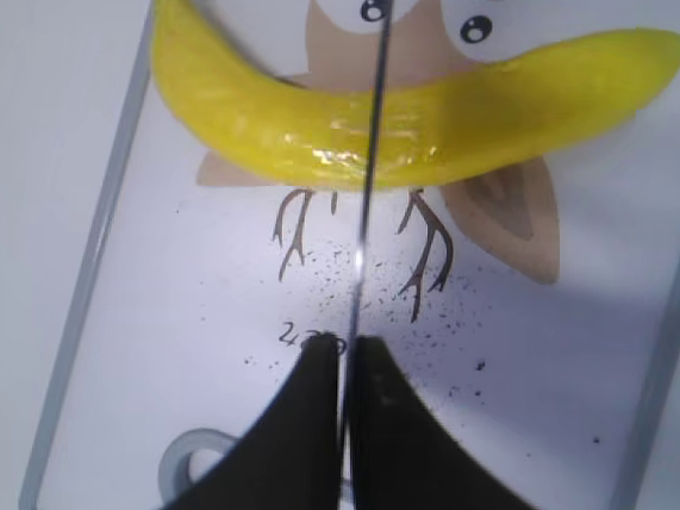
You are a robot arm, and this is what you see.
Question: Depth comparison between the board at x=450, y=340 and the blade at x=373, y=136: which is farther?
Options: the board | the blade
Answer: the board

Question: What's the as-the-crow-flies distance from point x=161, y=54 to point x=312, y=51?
Options: 7.8 cm | 5.5 cm | 11.1 cm
Answer: 5.5 cm

Question: How far is point x=499, y=182 away from the banana at x=260, y=124?
Options: 18.7 cm | 4.1 cm | 1.9 cm | 8.8 cm
Answer: 8.8 cm

